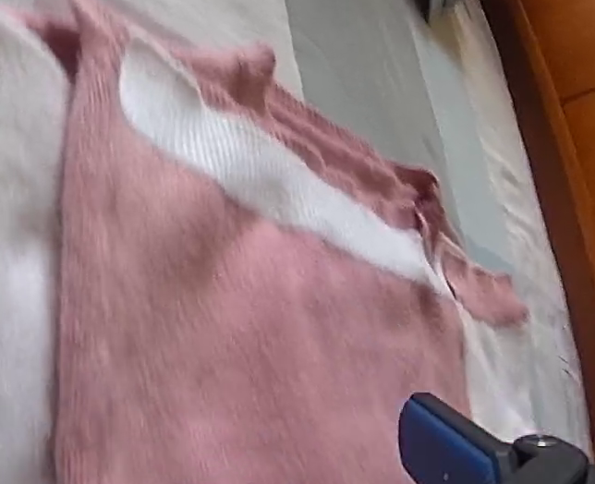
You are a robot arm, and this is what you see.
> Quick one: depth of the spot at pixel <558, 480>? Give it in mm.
Roughly 86 millimetres from the viewpoint.
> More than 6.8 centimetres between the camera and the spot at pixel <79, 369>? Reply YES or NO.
YES.
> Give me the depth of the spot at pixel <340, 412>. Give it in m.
Approximately 0.243 metres.
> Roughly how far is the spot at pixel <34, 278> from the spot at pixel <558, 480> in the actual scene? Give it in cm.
roughly 11.2 centimetres
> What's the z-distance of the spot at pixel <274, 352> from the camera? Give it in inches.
Estimated at 8.6 inches.
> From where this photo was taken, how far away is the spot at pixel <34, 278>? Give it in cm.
Depth: 14.3 centimetres.
